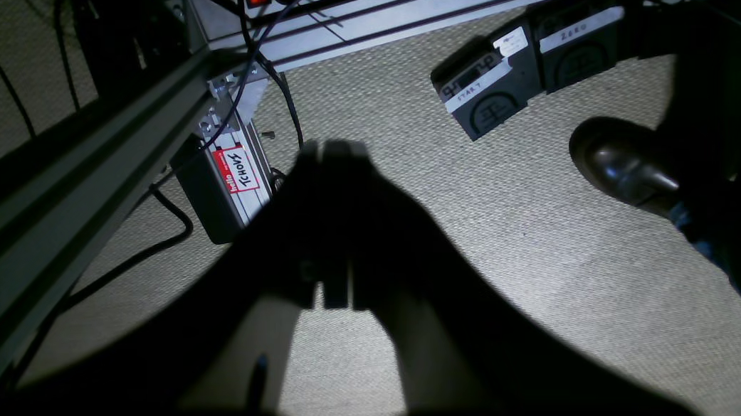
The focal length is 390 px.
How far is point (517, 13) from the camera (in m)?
0.493
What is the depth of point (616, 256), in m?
0.733
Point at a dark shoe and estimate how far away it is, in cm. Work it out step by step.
Position in the image: (622, 162)
Opposite edges: (614, 197), (641, 126)
Size in pixels = √((641 − 614)² + (197 − 126)²) = 76 px
Actual size ≈ 11.0 cm
Distance = focal length × actual size / size in pixels = 390 × 11.0 / 76 = 56.4 cm
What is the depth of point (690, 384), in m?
0.970
